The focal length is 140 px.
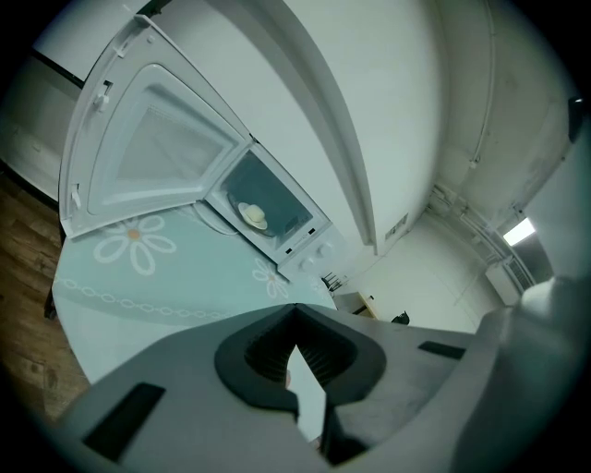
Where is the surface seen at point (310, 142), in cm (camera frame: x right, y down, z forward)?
(9.7, -56.9, 75.2)

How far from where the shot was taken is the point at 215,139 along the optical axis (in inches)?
8.95

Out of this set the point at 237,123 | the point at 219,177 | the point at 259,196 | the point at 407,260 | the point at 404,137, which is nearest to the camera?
the point at 237,123

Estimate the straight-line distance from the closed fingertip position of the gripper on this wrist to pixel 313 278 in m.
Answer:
0.689

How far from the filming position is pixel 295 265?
1.511 ft

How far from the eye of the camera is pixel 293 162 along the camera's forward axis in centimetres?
79.7

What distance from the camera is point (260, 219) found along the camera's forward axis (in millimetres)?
487

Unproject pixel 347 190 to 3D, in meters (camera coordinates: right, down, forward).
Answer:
(0.482, -0.416, 1.192)

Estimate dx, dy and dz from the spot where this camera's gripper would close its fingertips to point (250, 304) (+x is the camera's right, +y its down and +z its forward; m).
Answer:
(-0.108, 0.101, 0.180)

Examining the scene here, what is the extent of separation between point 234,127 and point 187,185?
173mm

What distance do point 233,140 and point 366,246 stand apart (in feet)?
8.128

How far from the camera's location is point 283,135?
0.660 m

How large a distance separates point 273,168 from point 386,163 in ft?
3.483

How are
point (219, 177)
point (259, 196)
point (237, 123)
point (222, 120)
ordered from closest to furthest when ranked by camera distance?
point (222, 120) → point (237, 123) → point (219, 177) → point (259, 196)

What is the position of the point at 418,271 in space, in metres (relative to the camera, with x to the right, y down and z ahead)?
(2.464, 0.695, 2.190)

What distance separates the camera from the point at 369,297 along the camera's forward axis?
96.17 inches

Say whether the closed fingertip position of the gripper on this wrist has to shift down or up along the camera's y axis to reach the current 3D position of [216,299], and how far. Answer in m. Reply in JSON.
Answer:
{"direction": "down", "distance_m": 0.066}

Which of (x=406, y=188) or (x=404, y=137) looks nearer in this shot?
(x=404, y=137)

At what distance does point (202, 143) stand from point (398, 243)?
348.9cm

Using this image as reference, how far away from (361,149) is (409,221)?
8.114 ft

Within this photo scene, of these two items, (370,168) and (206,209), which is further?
(370,168)

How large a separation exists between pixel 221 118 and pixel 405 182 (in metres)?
1.853

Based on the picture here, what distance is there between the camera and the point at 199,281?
226mm

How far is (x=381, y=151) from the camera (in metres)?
0.836

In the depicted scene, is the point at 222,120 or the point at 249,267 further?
the point at 249,267

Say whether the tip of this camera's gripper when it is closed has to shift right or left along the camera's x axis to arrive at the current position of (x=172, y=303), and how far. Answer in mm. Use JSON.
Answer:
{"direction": "left", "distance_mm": 191}

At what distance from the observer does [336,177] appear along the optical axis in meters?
1.032
